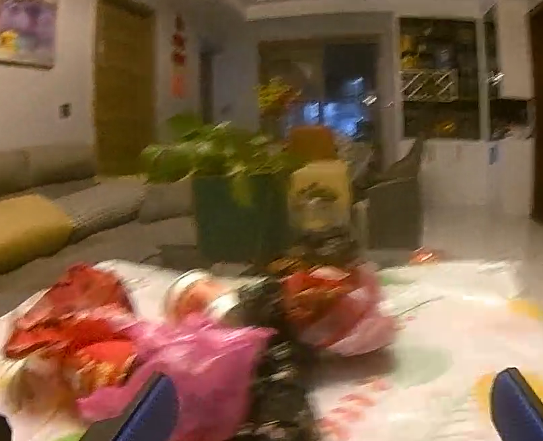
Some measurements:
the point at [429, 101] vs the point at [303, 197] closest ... The point at [303, 197]
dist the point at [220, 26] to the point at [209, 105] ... 1.05 m
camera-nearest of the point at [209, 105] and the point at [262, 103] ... The point at [262, 103]
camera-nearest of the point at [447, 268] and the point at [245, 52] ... The point at [447, 268]
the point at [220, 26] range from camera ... 4.93 m
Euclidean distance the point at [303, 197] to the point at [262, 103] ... 2.93 m
